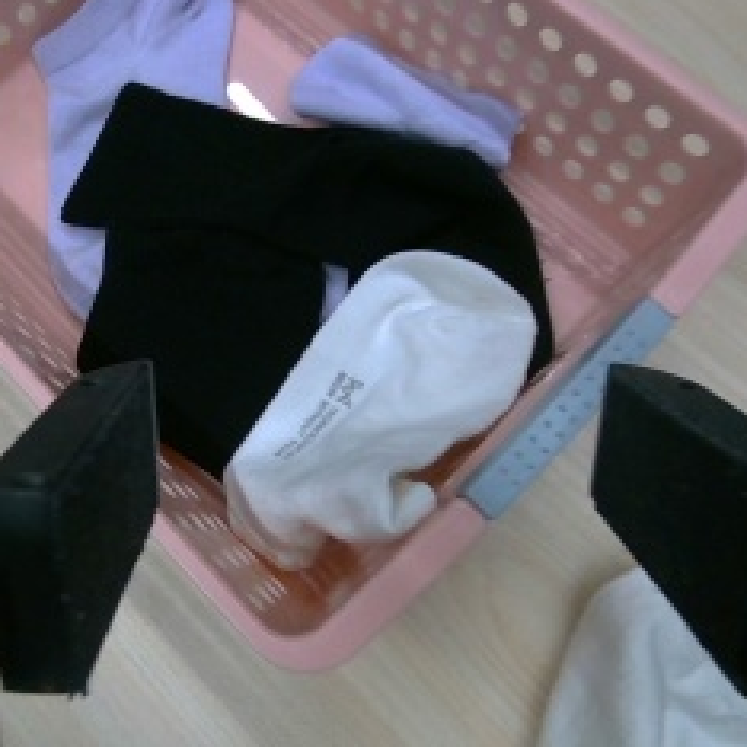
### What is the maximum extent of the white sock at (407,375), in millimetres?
It measures roughly 128 millimetres.

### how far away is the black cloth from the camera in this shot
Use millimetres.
Looks like 270 millimetres.

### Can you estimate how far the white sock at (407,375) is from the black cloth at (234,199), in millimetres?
About 96 millimetres apart.

